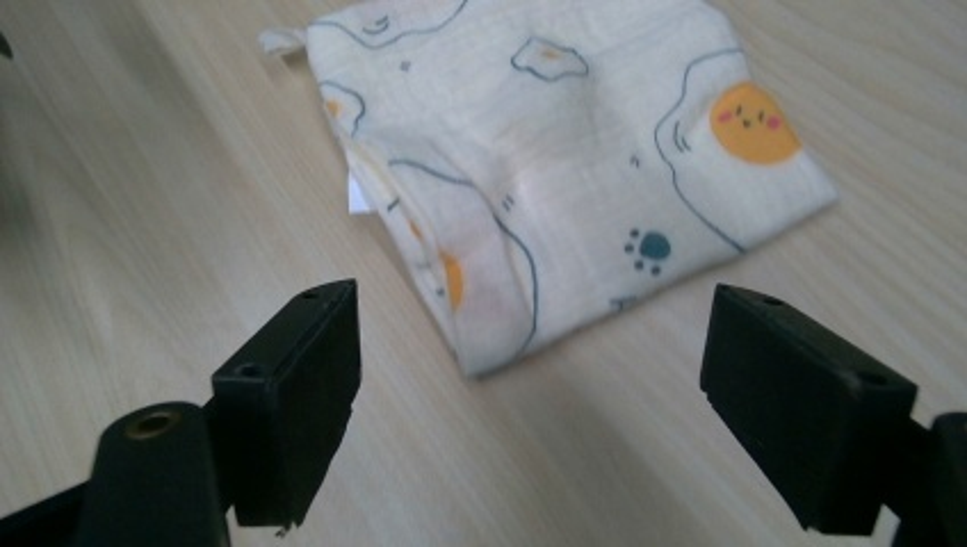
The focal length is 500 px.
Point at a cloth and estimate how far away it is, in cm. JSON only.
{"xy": [578, 158], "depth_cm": 17.4}
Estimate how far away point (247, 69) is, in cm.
21.5
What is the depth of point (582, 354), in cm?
17.0
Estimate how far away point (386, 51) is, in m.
0.19
